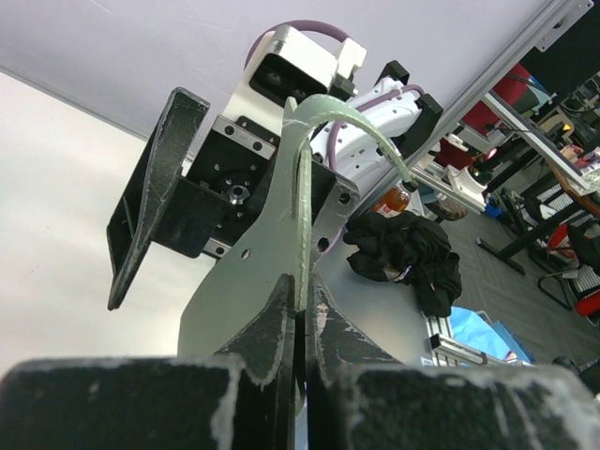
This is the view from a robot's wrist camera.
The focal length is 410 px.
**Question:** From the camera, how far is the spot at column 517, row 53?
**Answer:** Roughly 725 mm from the viewpoint.

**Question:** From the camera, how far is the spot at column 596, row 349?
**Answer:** Roughly 3596 mm from the viewpoint.

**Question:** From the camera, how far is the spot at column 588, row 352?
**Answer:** Roughly 3453 mm from the viewpoint.

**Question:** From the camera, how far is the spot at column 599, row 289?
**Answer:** Roughly 3899 mm from the viewpoint.

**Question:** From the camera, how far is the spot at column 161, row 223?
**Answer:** Roughly 266 mm from the viewpoint.

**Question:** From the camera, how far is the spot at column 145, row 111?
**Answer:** Roughly 850 mm from the viewpoint.

